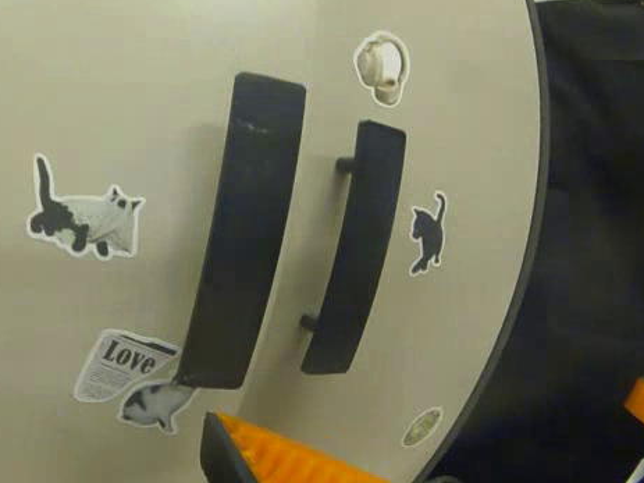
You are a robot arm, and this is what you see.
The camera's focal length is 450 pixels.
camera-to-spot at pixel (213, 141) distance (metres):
0.185
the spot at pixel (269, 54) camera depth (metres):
0.194
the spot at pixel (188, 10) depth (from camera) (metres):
0.169
